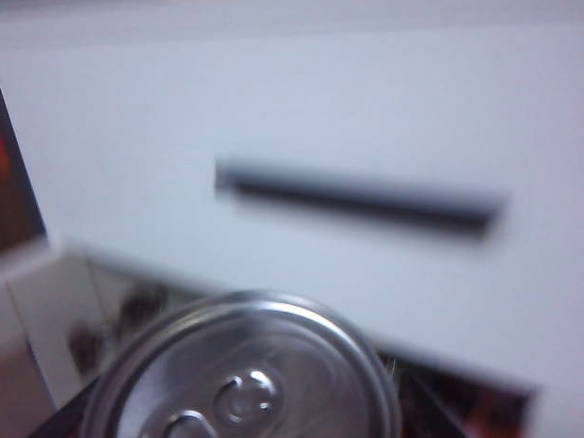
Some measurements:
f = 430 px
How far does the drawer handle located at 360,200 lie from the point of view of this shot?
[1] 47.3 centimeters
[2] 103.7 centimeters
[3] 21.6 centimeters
3
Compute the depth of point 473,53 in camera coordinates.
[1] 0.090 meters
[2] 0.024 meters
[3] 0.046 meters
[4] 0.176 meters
4
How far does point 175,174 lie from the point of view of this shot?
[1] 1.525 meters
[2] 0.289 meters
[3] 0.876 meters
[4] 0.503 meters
2
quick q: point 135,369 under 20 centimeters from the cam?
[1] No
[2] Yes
2
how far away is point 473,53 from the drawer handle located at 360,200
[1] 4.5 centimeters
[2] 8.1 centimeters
2
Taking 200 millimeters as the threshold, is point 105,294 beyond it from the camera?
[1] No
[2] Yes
2
